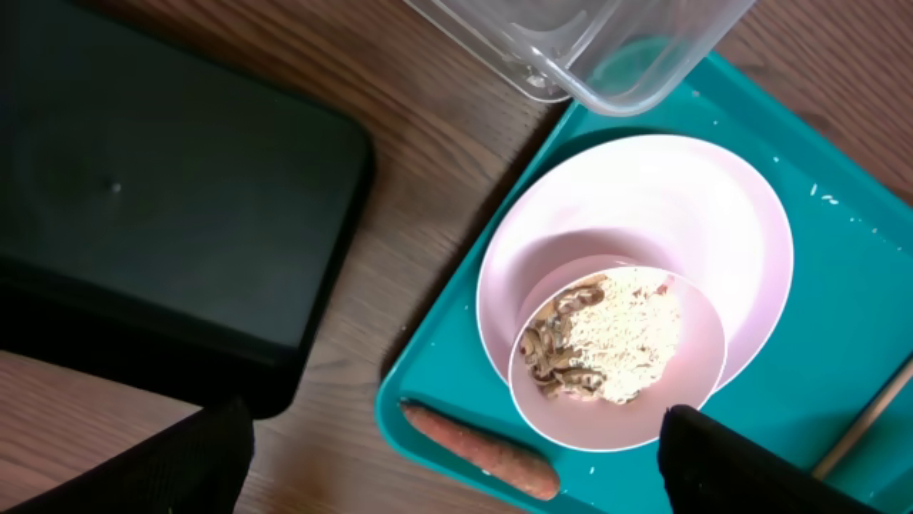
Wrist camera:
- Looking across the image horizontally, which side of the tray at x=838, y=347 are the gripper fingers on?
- Left
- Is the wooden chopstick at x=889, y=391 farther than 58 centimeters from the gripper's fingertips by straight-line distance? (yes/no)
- No
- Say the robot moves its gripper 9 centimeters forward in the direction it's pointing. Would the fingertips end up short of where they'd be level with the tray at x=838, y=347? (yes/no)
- Yes
